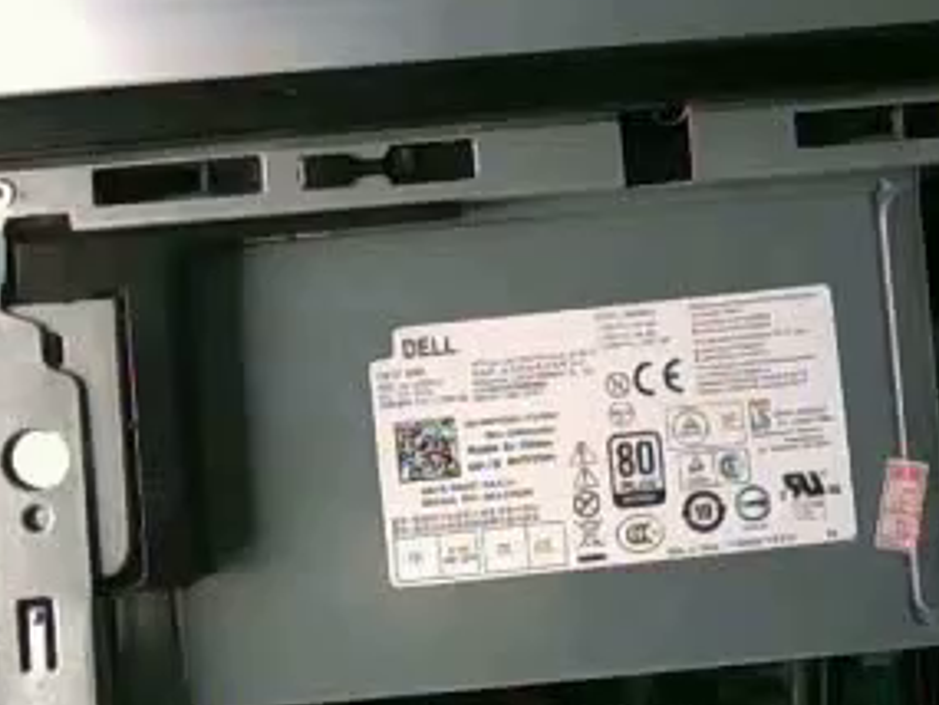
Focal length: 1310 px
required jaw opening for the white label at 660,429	4.2 cm
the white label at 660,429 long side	7.7 cm
